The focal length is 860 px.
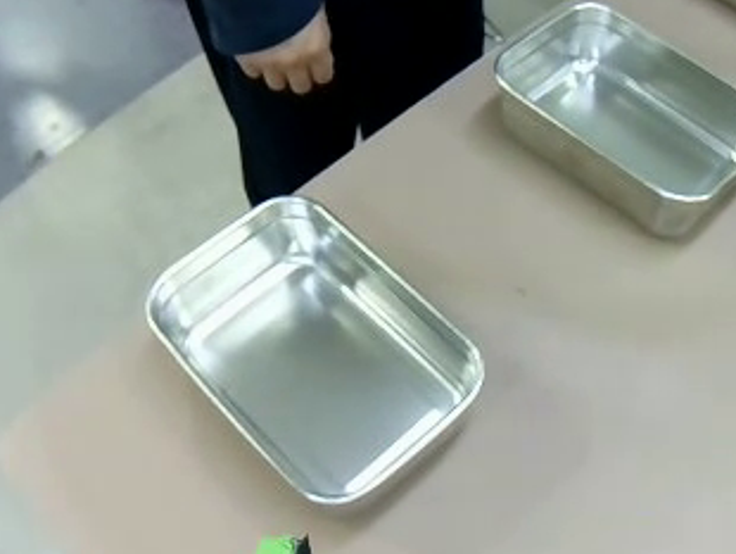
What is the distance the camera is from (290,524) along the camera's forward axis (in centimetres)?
47.2

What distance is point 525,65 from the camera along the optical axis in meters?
0.61

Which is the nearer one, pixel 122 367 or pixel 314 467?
pixel 314 467

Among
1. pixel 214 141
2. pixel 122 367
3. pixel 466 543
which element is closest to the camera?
pixel 466 543

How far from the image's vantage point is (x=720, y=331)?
52.6 centimetres

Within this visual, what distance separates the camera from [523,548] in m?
0.46

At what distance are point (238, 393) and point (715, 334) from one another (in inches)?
12.04

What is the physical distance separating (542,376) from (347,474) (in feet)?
0.44

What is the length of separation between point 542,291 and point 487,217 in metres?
0.07

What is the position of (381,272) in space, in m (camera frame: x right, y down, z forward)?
(0.007, -0.003, 0.508)

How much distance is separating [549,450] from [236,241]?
0.23 m

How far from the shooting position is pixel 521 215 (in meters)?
0.58

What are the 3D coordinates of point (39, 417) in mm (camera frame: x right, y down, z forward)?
(-211, 85, 519)

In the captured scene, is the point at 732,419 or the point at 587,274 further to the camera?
the point at 587,274

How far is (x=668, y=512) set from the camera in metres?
0.46

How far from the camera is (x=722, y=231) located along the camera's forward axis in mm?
570

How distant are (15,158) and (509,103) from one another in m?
1.58

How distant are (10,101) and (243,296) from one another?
5.611ft

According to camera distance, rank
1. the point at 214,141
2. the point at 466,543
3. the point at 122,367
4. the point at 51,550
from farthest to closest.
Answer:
1. the point at 214,141
2. the point at 51,550
3. the point at 122,367
4. the point at 466,543

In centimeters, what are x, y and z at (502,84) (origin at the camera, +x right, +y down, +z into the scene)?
(9.1, -13.4, 58.4)

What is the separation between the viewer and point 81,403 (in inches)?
20.60

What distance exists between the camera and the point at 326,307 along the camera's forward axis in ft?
1.80

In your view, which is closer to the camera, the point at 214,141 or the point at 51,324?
the point at 51,324
